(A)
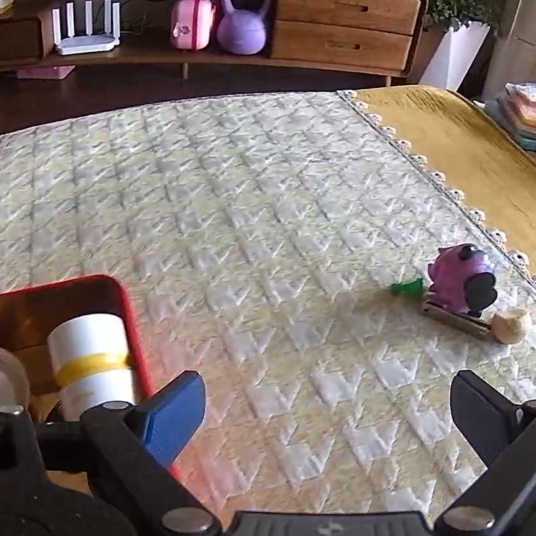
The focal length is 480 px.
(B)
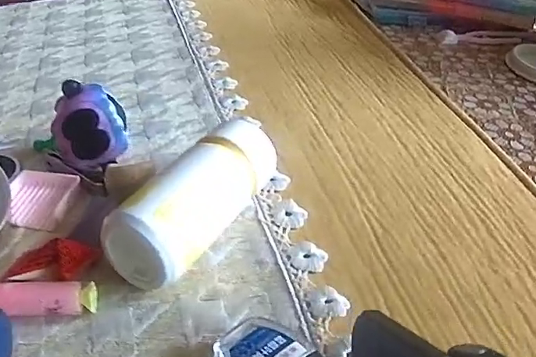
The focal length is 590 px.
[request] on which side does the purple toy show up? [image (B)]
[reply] left
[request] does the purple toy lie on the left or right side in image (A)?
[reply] right
